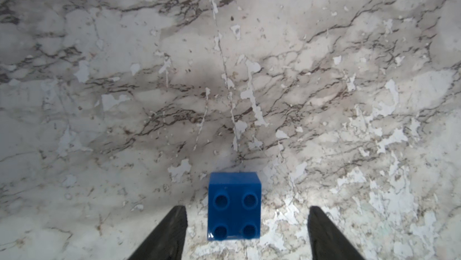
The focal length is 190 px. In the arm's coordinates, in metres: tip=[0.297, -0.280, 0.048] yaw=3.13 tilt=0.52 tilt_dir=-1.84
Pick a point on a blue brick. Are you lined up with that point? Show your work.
Blue brick: at (234, 203)
Going straight down, the gripper lands at: (240, 201)
Offset right in the picture ~ -0.003 m
Offset up in the picture ~ -0.001 m
Picture right, in the arm's axes = (cos(yaw), sin(yaw)) = (cos(3.13), sin(3.13)) = (-1.000, 0.012)
Picture up, in the arm's axes = (-sin(yaw), cos(yaw)) = (-0.012, -1.000)
Move = offset right * picture right + offset up * picture up = -0.003 * (-1.000, 0.012) + (-0.001) * (-0.012, -1.000) = (0.003, 0.001) m
New position = tip + move = (0.297, -0.280) + (0.003, 0.001) = (0.300, -0.279) m
Distance to move = sqrt(0.003**2 + 0.001**2) = 0.003 m
Lined up (within 0.02 m)? 0.003 < 0.02, so yes
